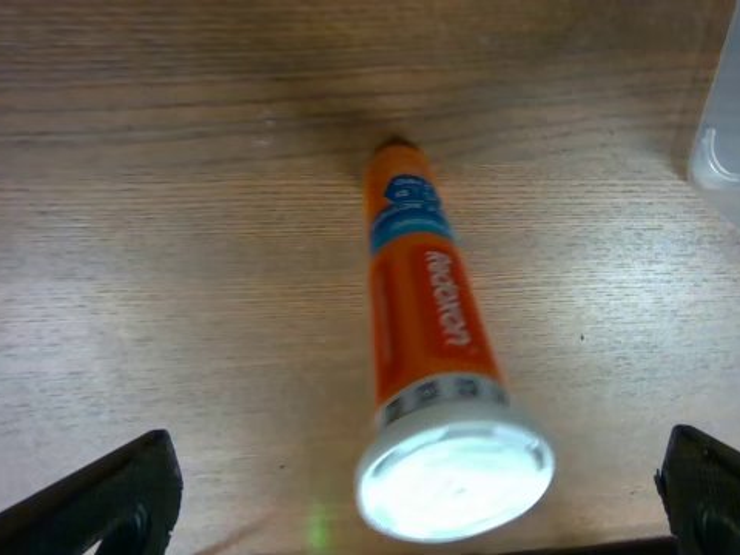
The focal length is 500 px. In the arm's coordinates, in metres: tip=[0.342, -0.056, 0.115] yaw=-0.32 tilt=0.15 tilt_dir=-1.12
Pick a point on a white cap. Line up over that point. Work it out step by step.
White cap: at (457, 464)
Spot straight below the gripper: (420, 455)
Offset right in the picture ~ 0.005 m
Offset up in the picture ~ 0.010 m
Picture right, in the arm's axes = (cos(yaw), sin(yaw)) = (cos(-0.32), sin(-0.32)) = (0.949, -0.315)
Picture up, in the arm's axes = (-sin(yaw), cos(yaw)) = (0.315, 0.949)
Move = offset right * picture right + offset up * picture up = 0.005 * (0.949, -0.315) + 0.010 * (0.315, 0.949) = (0.008, 0.008) m
Target = tip + move = (0.342, -0.056) + (0.008, 0.008) = (0.350, -0.048) m
Distance to move = sqrt(0.008**2 + 0.008**2) = 0.011 m
Lined up before the move (within 0.02 m)? 0.011 < 0.02, so yes
